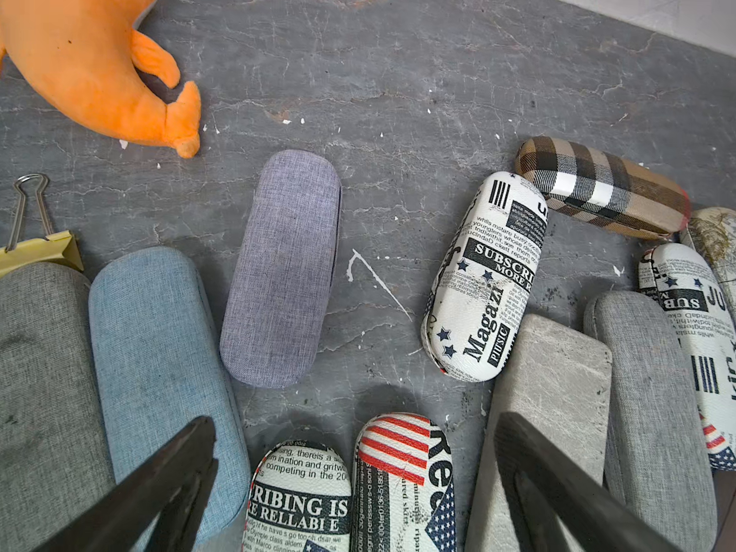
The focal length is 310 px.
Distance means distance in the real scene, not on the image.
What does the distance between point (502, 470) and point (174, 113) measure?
0.958 ft

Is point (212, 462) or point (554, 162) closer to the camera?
point (212, 462)

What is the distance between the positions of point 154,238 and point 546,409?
298 millimetres

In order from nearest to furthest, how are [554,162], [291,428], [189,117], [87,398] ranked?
1. [87,398]
2. [291,428]
3. [189,117]
4. [554,162]

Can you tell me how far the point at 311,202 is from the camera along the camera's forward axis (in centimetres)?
22.3

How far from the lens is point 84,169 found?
230 mm

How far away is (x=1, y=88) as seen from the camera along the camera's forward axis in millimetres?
236

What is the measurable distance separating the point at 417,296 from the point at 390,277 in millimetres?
26

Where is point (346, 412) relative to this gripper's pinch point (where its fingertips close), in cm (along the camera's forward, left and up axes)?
(12.1, 1.2, -4.2)

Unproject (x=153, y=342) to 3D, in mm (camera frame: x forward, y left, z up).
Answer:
(174, 123, -35)

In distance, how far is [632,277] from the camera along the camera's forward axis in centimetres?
29.0

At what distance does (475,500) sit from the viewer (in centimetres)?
20.5

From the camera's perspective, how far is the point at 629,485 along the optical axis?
0.701 feet

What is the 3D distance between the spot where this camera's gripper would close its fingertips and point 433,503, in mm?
117

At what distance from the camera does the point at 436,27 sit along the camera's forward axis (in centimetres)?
33.9

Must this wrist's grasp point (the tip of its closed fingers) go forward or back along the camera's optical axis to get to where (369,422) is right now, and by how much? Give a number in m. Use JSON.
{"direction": "forward", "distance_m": 0.104}

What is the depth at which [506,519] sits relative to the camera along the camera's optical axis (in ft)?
0.614

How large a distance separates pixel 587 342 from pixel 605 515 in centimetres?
20.3

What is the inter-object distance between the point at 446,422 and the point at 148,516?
0.199 meters

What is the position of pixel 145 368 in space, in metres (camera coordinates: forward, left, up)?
(0.170, 0.125, -0.048)

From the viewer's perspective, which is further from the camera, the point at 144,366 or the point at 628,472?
the point at 628,472

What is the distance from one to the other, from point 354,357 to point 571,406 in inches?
5.76

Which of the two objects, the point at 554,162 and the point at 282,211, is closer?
the point at 282,211

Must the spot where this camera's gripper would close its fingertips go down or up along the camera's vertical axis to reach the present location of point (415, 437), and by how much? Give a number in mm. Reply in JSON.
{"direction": "down", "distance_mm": 43}

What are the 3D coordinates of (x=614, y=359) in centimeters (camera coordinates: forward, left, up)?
(23.0, -17.6, -5.5)

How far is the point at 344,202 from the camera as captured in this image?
0.261 meters

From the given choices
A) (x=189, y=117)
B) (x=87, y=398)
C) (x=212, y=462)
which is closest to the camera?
(x=212, y=462)
